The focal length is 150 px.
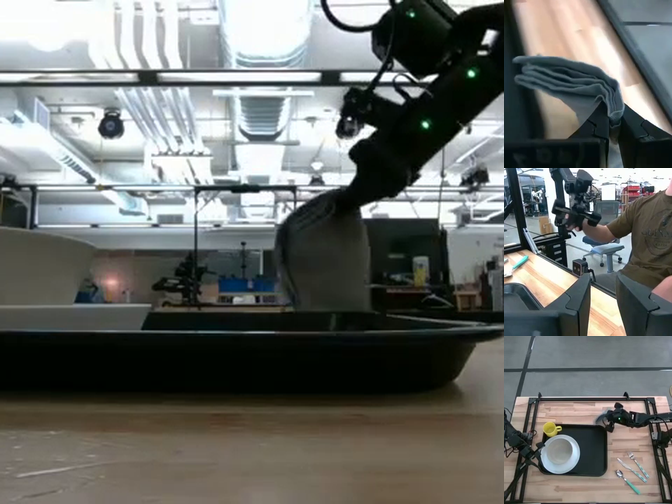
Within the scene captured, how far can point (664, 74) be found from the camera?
184.6cm

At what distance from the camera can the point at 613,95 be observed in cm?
10.5

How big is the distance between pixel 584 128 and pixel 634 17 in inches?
100.74

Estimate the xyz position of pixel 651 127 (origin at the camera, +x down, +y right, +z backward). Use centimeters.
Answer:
(2.0, 2.9, -6.7)

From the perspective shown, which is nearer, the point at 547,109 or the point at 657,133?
the point at 657,133

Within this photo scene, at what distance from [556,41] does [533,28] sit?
0.05 meters

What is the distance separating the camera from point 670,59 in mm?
2041

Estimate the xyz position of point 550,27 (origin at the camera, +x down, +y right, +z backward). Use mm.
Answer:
(-122, -81, -334)

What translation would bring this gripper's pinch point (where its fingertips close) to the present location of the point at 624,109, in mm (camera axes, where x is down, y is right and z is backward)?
(-4, 2, 19)

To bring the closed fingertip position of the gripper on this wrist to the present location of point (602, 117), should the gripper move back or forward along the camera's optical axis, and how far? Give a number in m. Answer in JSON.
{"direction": "back", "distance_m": 0.029}

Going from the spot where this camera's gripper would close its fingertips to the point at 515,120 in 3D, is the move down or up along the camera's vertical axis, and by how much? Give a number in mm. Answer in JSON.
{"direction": "down", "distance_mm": 31}

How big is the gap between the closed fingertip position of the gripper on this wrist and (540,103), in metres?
0.16

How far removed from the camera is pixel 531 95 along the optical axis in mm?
241

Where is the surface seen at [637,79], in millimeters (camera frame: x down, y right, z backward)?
(-11, 110, -332)

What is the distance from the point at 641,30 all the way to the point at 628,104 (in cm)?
220.1

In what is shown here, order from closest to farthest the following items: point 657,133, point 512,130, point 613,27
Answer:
point 657,133, point 512,130, point 613,27

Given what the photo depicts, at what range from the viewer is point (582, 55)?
0.32 meters

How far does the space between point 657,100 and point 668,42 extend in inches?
91.83

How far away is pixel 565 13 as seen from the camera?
1.233ft

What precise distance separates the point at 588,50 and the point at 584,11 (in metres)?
0.14

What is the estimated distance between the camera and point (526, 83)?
13.9cm

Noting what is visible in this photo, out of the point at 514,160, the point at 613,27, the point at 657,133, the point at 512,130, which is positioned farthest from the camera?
the point at 613,27

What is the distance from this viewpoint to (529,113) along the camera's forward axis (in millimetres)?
226

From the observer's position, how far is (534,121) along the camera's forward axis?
0.22 m

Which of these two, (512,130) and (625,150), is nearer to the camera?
(625,150)

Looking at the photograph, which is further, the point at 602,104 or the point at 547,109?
the point at 547,109

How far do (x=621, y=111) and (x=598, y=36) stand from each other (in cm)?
31.5
